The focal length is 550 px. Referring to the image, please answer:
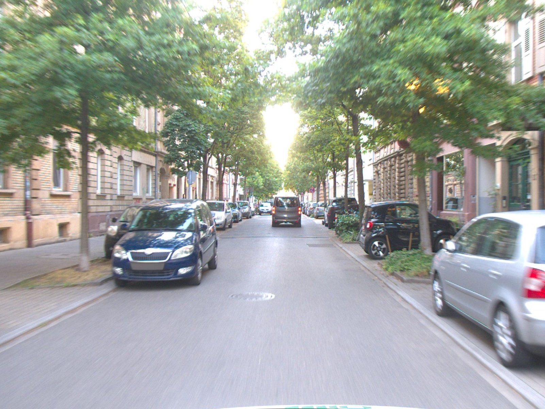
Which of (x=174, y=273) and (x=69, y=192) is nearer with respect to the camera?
(x=174, y=273)

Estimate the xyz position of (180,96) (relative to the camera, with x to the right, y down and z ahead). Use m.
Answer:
(-1.89, -2.11, 11.42)

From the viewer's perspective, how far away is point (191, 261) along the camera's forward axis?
1036 cm

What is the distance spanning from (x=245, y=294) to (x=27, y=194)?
35.5 ft

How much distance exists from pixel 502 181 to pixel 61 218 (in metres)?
14.9

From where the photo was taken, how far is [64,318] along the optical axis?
26.1 ft

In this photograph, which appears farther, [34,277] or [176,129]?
[176,129]

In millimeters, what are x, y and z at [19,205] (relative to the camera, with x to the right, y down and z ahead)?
(-7681, 14, 17153)

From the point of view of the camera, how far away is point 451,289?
7307mm

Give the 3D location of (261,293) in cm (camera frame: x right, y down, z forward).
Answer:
(-19, 149, 963)

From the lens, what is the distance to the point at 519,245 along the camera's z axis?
528cm

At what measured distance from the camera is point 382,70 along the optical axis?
923 centimetres

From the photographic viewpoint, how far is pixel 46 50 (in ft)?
27.6

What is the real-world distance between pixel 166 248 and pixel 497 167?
1178 centimetres

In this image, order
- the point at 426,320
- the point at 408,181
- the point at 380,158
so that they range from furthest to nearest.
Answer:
1. the point at 380,158
2. the point at 408,181
3. the point at 426,320

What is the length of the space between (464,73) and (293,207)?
76.3 feet

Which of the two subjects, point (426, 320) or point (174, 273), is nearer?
point (426, 320)

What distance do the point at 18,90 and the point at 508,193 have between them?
13.5 metres

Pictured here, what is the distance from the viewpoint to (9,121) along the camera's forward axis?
10.4m

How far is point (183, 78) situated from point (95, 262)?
5745 mm

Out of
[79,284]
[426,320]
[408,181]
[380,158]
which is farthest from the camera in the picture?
[380,158]

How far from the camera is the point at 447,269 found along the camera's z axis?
287 inches

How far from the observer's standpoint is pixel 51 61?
31.1 feet
